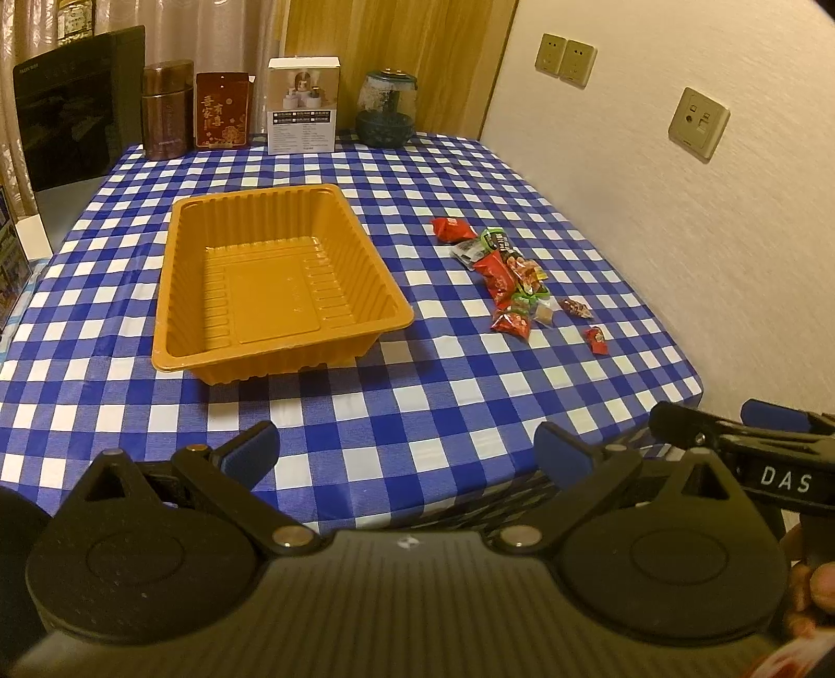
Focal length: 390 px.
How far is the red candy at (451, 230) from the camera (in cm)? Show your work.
Real size ~ 5.7 cm
Edges: (433, 230), (473, 230)
Size in pixels = 473 - 433 = 40 px
Depth = focal length * real size / size in pixels = 390 * 5.7 / 40 = 55.6 cm
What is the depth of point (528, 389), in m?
0.38
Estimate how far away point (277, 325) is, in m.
0.38
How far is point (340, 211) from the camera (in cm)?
44.0
